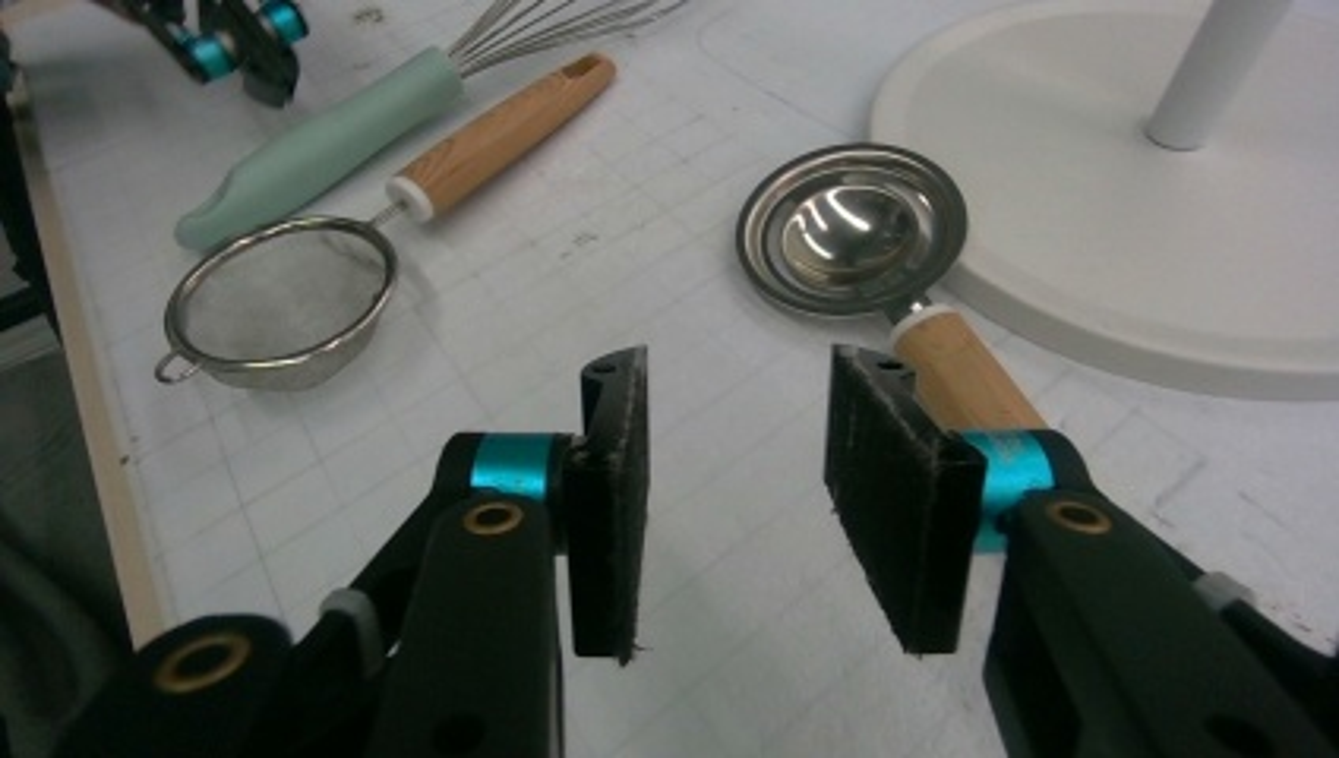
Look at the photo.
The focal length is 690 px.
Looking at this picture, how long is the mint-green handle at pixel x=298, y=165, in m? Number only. 0.130
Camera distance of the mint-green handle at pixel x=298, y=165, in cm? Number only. 27.0
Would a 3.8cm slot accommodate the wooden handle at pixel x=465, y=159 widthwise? Yes
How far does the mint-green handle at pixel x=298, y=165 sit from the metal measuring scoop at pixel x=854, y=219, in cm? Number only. 21.5
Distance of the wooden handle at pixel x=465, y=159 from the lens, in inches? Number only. 9.9
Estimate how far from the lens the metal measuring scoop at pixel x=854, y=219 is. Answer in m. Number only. 0.226
